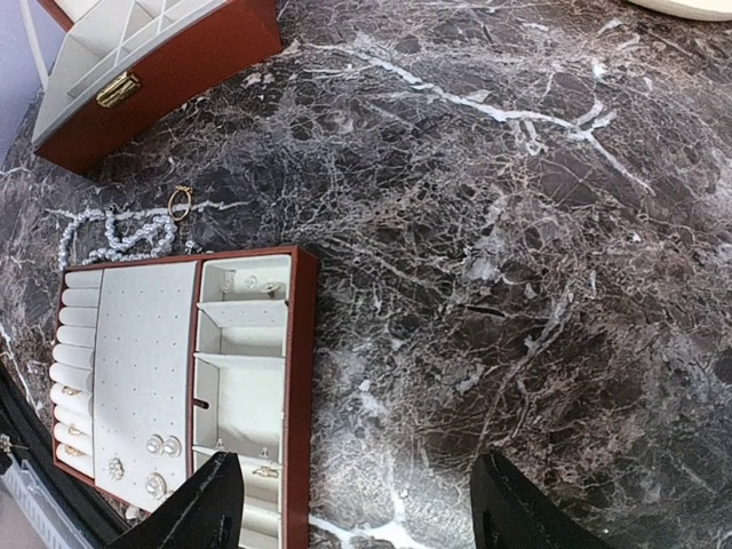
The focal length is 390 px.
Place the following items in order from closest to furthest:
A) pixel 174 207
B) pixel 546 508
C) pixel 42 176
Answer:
pixel 546 508 < pixel 174 207 < pixel 42 176

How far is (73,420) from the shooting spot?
214 millimetres

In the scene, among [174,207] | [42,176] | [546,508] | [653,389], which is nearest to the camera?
[546,508]

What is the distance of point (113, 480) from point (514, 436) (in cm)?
23.1

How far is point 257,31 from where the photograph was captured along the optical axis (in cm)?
22.2

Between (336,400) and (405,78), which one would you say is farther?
(405,78)

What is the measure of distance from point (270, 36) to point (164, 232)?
152mm

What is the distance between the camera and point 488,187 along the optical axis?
0.587 feet

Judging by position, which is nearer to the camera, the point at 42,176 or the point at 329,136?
the point at 329,136

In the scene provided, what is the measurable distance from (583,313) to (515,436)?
6.2cm

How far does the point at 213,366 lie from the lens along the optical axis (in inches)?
7.70

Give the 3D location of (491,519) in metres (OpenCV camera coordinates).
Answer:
(0.034, 0.061, 0.081)

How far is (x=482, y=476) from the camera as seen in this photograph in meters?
0.090

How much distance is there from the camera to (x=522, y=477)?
0.248 feet

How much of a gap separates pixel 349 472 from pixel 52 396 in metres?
0.229

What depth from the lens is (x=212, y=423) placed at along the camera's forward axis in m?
0.189

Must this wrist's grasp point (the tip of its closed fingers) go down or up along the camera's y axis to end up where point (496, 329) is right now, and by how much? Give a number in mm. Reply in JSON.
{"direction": "up", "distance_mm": 28}

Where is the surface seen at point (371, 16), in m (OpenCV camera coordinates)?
(0.011, -0.175, 0.227)

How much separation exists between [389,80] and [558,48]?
0.104m

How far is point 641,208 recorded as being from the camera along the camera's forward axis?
0.497 feet

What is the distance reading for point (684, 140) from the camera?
0.483 ft

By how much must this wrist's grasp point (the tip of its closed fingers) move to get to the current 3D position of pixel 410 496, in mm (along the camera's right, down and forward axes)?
(25, 51, 67)

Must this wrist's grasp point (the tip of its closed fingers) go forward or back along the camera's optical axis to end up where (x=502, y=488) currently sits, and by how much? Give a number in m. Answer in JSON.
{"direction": "back", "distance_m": 0.019}

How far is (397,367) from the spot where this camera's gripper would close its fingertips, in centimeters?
8.5

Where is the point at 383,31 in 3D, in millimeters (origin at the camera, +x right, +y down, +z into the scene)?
(18, -158, 220)

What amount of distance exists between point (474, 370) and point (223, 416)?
0.130 meters

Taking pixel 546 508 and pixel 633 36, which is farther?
pixel 633 36
